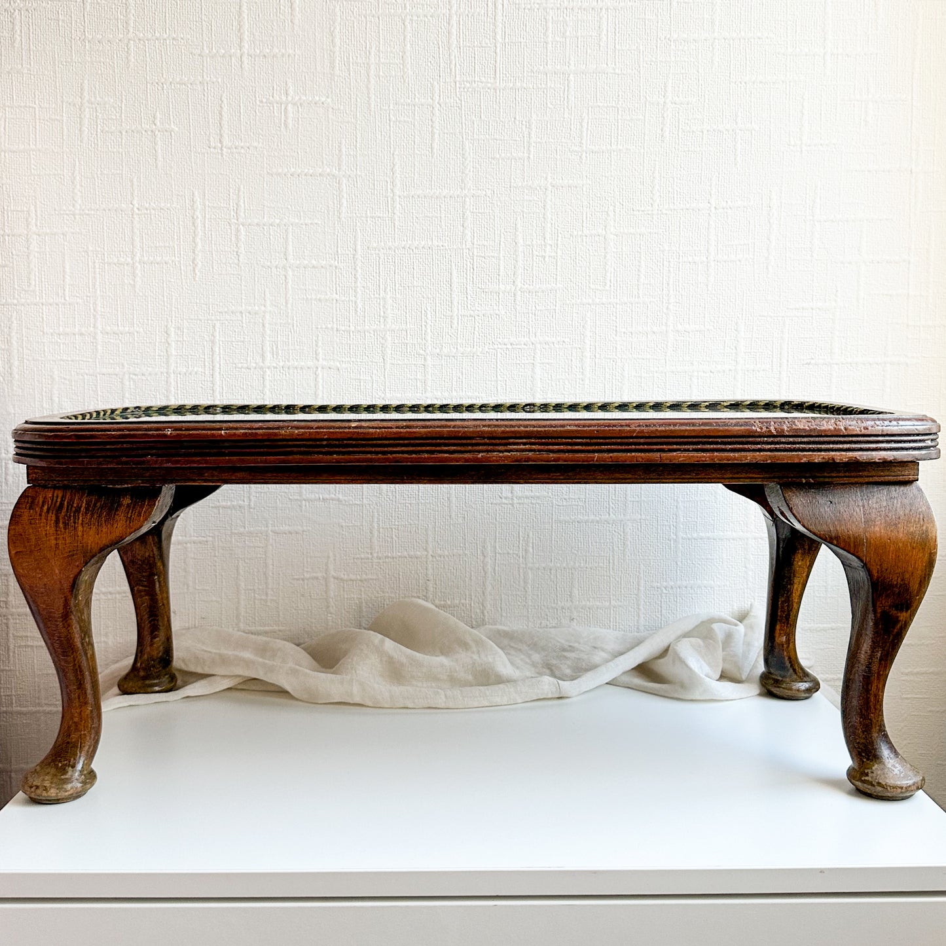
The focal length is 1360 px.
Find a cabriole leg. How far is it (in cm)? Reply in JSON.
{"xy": [63, 608], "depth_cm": 71.3}
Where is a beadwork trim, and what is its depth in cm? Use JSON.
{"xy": [480, 406], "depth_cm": 87.2}
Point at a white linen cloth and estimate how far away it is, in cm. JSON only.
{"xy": [465, 659], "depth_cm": 89.9}
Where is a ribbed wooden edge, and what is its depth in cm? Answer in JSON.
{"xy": [470, 440], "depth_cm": 68.5}
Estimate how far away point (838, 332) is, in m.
0.952
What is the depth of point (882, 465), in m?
0.700
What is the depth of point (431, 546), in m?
0.973
